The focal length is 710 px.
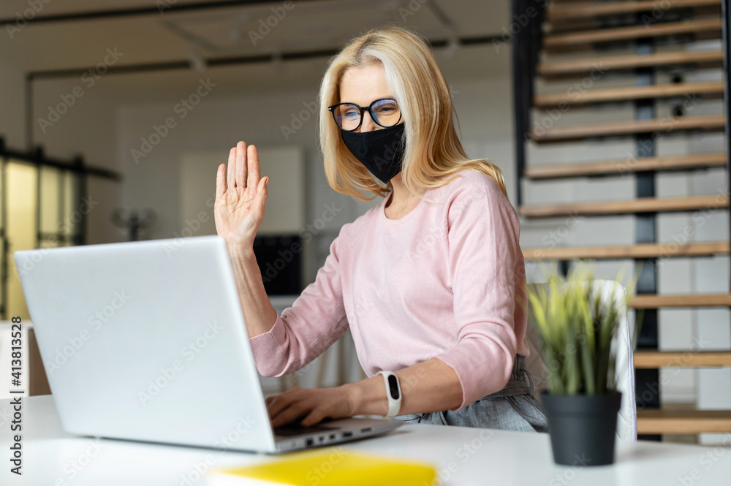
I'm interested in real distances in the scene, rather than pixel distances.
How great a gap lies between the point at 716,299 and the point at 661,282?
3529mm

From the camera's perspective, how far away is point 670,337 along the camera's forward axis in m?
6.28

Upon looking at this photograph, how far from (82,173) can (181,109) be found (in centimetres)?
135

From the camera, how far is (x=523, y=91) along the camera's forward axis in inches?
152

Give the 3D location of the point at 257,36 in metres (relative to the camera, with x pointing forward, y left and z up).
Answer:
(6.25, 0.94, 1.80)

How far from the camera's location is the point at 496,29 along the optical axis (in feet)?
20.4

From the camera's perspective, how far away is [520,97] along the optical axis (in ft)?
12.6

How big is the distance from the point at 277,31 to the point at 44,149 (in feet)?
10.2

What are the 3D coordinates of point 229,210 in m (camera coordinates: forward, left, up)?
(1.43, 0.27, 0.07)

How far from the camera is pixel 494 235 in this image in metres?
1.30

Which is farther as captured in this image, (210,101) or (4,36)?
(210,101)

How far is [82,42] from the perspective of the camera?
6.36 metres

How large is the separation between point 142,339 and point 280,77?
6.97 meters

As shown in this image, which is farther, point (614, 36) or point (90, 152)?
point (90, 152)

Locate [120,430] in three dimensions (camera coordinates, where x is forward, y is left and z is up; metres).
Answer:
(0.99, 0.34, -0.26)

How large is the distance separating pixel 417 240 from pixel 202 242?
74 cm

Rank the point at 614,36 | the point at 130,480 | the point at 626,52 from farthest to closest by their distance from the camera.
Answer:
the point at 626,52 > the point at 614,36 > the point at 130,480

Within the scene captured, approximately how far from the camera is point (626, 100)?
395 cm

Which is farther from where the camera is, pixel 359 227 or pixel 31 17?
pixel 31 17

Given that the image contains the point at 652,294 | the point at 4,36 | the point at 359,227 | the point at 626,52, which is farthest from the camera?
the point at 4,36

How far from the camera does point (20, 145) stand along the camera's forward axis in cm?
722

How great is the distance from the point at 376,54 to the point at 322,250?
21.5 feet

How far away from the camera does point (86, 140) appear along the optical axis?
8.16 meters
